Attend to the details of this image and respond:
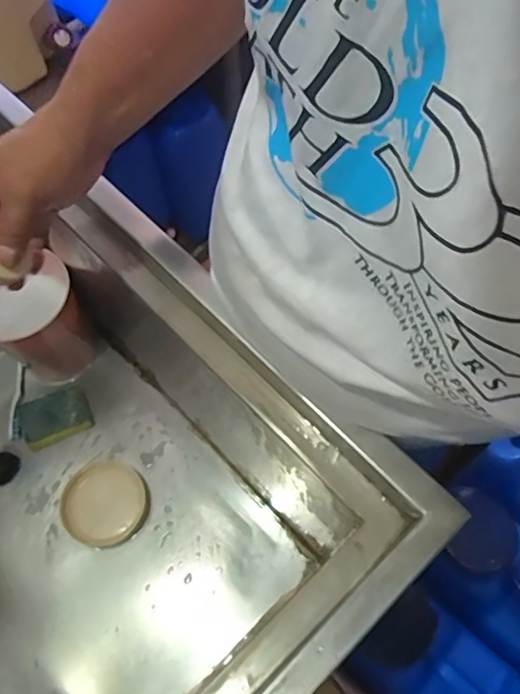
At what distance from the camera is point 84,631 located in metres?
0.729

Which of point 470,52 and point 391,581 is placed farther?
point 391,581

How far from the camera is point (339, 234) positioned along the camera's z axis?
311 mm

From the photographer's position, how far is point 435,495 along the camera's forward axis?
0.400 meters

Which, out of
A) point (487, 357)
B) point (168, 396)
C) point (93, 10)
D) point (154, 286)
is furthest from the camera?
point (93, 10)

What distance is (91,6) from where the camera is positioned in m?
0.978

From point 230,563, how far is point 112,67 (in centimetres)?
62.4

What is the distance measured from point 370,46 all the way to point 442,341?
0.133m

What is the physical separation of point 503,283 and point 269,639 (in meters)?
0.301

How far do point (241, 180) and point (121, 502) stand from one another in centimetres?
58.3

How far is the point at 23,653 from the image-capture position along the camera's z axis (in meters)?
0.729

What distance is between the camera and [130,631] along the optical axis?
0.728 meters

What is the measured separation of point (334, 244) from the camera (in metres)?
0.316

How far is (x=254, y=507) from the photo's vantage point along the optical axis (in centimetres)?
79.8

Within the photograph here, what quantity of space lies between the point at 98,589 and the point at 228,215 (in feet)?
1.962

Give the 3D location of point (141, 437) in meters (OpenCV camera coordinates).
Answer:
(-0.183, 0.140, 0.850)

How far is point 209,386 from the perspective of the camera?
893 millimetres

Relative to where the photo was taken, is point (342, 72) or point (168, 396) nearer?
point (342, 72)

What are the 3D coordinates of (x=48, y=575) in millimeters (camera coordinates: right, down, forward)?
(-300, 324, 774)

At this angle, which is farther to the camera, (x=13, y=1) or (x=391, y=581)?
(x=13, y=1)

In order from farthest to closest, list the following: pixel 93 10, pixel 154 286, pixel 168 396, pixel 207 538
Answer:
1. pixel 93 10
2. pixel 168 396
3. pixel 207 538
4. pixel 154 286

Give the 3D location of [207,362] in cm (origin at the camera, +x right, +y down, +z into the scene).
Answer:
(-4.8, 1.4, 50.0)

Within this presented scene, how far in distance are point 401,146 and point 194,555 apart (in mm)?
668
